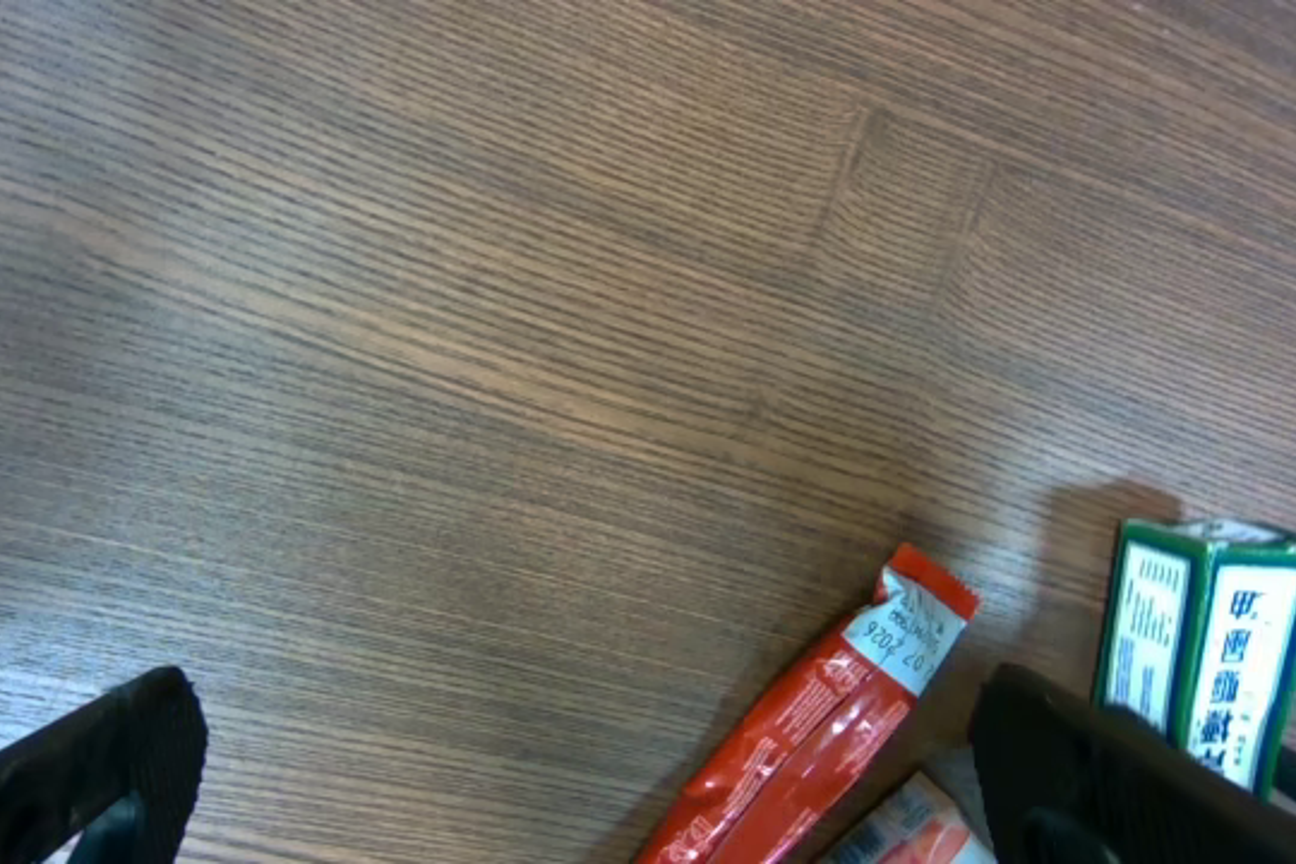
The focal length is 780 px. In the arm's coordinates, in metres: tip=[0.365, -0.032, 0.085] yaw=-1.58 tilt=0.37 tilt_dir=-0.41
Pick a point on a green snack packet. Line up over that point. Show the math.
Green snack packet: pixel (1218, 577)
Where the gripper would land: (531, 522)
Offset right in the image: about 0.162 m
Offset up in the image: about -0.010 m
Image right, in the arm's axes = (cos(yaw), sin(yaw)) = (cos(-1.58), sin(-1.58)) = (-0.009, -1.000)
Image up, in the arm's axes = (-sin(yaw), cos(yaw)) = (1.000, -0.009)
Move = offset right * image right + offset up * image up = 0.162 * (-0.009, -1.000) + (-0.010) * (1.000, -0.009) = (-0.011, -0.162) m
Goal = tip + move = (0.365, -0.032) + (-0.011, -0.162) = (0.354, -0.194) m
Length of the move = sqrt((-0.011)^2 + (-0.162)^2) = 0.162 m
Lined up before moving (within 0.02 m)? 0.162 >= 0.02, so no
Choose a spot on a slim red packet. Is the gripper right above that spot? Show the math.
Slim red packet: pixel (786, 766)
Where the gripper would land: (531, 522)
Offset right in the image: about 0.065 m
Offset up in the image: about -0.062 m
Image right, in the arm's axes = (cos(yaw), sin(yaw)) = (cos(-1.58), sin(-1.58)) = (-0.009, -1.000)
Image up, in the arm's axes = (-sin(yaw), cos(yaw)) = (1.000, -0.009)
Move = offset right * image right + offset up * image up = 0.065 * (-0.009, -1.000) + (-0.062) * (1.000, -0.009) = (-0.063, -0.064) m
Goal = tip + move = (0.365, -0.032) + (-0.063, -0.064) = (0.302, -0.096) m
Length of the move = sqrt((-0.063)^2 + (-0.064)^2) = 0.090 m
Lined up (within 0.02 m)? 0.090 >= 0.02, so no
